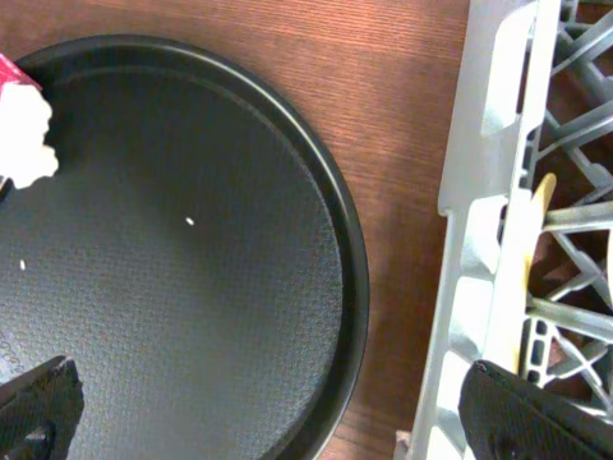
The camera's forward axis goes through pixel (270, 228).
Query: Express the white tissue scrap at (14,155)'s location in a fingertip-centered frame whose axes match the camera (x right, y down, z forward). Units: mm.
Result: [-180, -87, 194]
